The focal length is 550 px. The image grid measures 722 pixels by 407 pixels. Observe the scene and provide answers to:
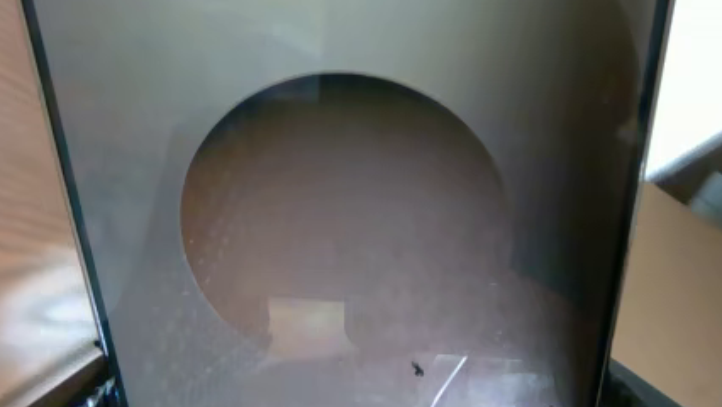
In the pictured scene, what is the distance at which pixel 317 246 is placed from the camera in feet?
0.244

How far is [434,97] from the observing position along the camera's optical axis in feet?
0.221

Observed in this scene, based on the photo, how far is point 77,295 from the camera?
42.8 cm

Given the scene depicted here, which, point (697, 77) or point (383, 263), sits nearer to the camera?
point (383, 263)

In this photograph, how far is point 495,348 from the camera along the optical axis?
3.08 inches

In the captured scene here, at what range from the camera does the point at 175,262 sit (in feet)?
0.249

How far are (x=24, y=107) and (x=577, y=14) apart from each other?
11.21 inches

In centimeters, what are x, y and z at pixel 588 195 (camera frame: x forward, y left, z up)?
(7.0, -2.9, 0.1)

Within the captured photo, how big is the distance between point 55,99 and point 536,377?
0.246 ft

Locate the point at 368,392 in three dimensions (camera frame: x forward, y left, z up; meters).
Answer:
(0.082, -0.001, -0.028)

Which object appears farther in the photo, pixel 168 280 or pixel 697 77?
pixel 697 77

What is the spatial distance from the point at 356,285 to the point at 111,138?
1.47 inches

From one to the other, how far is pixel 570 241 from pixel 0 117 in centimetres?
28.2

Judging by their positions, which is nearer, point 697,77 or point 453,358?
point 453,358

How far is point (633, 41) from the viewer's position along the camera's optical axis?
6.4cm

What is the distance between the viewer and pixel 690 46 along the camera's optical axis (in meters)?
0.617

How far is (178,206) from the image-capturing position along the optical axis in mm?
73

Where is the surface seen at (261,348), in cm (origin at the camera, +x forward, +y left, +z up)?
(8.0, 1.4, -2.1)

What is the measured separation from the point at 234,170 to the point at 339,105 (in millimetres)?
16

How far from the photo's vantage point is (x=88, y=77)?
6.8 centimetres

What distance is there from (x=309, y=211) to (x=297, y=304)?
1.4 cm
